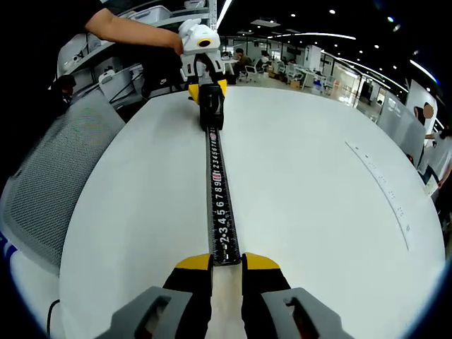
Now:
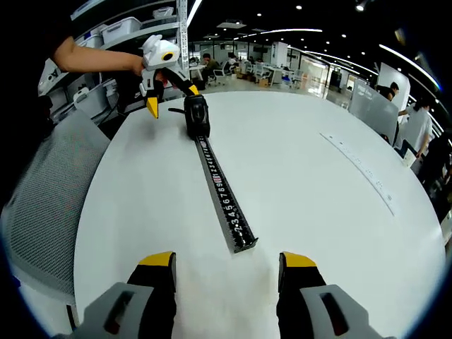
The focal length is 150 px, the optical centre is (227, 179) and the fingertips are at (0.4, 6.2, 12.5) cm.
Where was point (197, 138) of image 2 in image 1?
[207, 129]
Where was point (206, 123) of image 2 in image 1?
[220, 114]
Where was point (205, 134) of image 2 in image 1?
[218, 126]
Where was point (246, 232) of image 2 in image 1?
[232, 246]
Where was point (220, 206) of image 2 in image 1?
[211, 209]
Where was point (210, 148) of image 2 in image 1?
[219, 142]
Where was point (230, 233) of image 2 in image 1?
[214, 243]
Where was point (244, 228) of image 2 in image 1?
[231, 240]
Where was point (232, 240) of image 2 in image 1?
[214, 252]
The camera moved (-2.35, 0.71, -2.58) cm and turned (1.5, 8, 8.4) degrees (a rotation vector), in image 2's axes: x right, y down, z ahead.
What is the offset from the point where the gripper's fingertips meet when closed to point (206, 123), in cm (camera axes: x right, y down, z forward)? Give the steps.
Same point in image 1: (220, 114)
Lens distortion: small
Without the rotation = (220, 114) rotated by (-1.5, -8, -8.4) degrees = (190, 121)
Disparity in x = 190 - 206 = -16 px
Pixels from centre = 190 - 227 = -37 px
Depth = (focal length * move right - pixels from centre * move ahead) / disparity = (150 * (-2.35) - (-37) * (-2.58)) / (-16) = (-352.5 - 95.46) / (-16) = -447.96 / (-16) = 28.0 cm
Right of the camera ≈ -4.2 cm
Down from the camera ≈ -11.3 cm
From the fingertips = (right, down, depth) - fingertips = (-4.2, -11.3, 28.0) - (0.4, 6.2, 12.5) = (-4.6, -17.5, 15.5) cm
Would the fingertips close on that exact spot? no
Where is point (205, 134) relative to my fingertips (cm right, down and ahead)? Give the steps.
Same point in image 1: (218, 126)
Lens distortion: small
Without the rotation = (218, 126) rotated by (-1.5, -8, -8.4) degrees = (189, 133)
Disparity in x = 189 - 205 = -16 px
Pixels from centre = 189 - 227 = -38 px
Depth = (focal length * move right - pixels from centre * move ahead) / disparity = (150 * (-2.35) - (-38) * (-2.58)) / (-16) = (-352.5 - 98.04) / (-16) = -450.54 / (-16) = 28.2 cm
Right of the camera ≈ -4.3 cm
Down from the camera ≈ -8.9 cm
From the fingertips = (right, down, depth) - fingertips = (-4.3, -8.9, 28.2) - (0.4, 6.2, 12.5) = (-4.7, -15.1, 15.7) cm
Would the fingertips close on that exact spot? no
